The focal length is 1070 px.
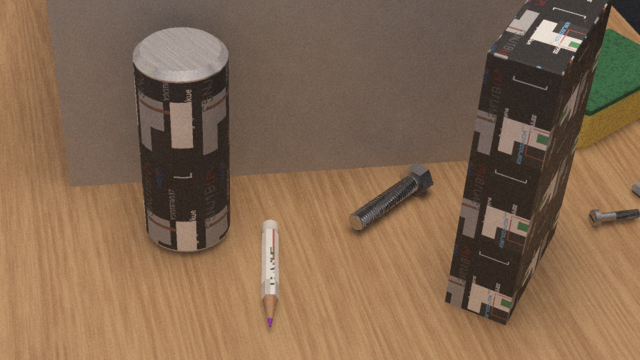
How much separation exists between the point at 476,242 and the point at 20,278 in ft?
0.886

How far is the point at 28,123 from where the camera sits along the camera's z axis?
0.755 metres

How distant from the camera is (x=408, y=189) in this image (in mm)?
700

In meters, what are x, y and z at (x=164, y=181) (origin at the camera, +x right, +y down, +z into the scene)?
(-0.090, 0.001, 0.623)

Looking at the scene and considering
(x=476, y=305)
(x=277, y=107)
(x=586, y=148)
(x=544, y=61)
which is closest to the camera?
(x=544, y=61)

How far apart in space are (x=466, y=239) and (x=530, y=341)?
2.87 inches

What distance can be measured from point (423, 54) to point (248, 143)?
0.128 meters

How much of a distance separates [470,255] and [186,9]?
220 mm

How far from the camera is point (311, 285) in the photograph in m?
0.645

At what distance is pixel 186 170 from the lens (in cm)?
61.6

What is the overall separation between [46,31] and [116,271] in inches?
11.18

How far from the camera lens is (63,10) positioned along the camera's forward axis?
2.040 feet

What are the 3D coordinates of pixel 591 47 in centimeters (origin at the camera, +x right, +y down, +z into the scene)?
(14.4, -7.0, 56.9)

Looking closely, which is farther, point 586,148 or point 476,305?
point 586,148

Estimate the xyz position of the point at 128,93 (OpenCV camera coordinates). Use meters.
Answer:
(-0.119, -0.054, 0.666)

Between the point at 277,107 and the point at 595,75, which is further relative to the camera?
the point at 595,75

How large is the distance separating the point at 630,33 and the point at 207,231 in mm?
430

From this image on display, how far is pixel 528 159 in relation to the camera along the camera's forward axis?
21.70 inches

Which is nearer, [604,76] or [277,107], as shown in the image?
[277,107]

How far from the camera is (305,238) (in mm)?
677

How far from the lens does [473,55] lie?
689mm

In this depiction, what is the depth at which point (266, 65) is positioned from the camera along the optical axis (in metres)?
0.669

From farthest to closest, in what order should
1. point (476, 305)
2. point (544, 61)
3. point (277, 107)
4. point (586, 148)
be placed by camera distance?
point (586, 148)
point (277, 107)
point (476, 305)
point (544, 61)
